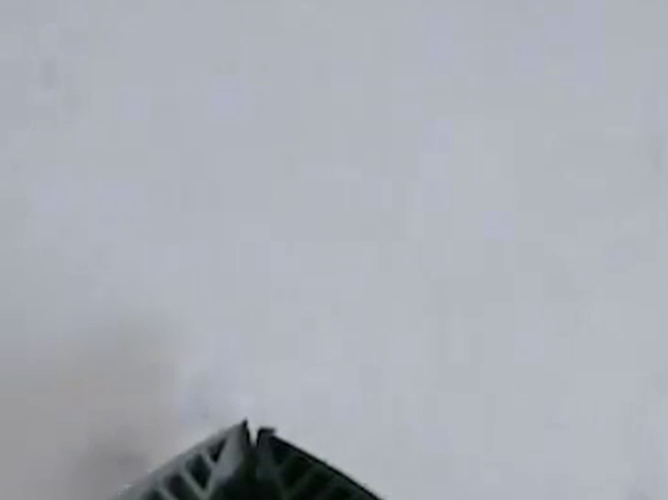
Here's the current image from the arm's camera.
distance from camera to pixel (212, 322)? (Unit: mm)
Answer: Close to 152 millimetres.
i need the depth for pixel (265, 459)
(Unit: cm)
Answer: That's 11.4 centimetres.
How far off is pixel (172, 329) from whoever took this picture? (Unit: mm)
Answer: About 150 millimetres from the camera.
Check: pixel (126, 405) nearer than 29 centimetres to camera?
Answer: Yes
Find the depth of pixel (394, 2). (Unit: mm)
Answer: Its depth is about 178 millimetres.
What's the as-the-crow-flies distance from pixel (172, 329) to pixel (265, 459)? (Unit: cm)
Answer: I'd say 4.3 centimetres.
